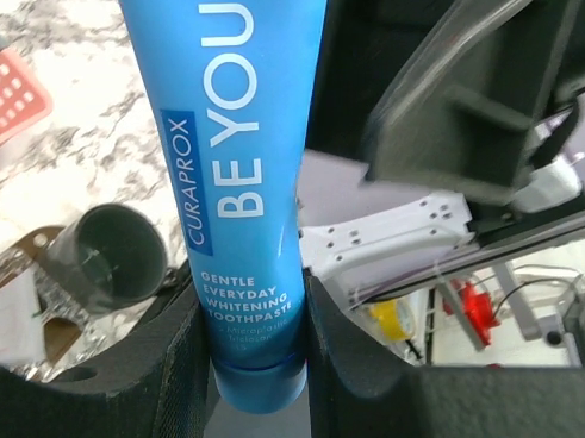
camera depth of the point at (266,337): 11.7 cm
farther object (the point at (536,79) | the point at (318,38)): The point at (536,79)
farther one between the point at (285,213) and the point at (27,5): The point at (27,5)
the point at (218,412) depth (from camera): 55.4 cm
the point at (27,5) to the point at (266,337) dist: 60.9 cm
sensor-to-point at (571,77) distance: 21.4 cm
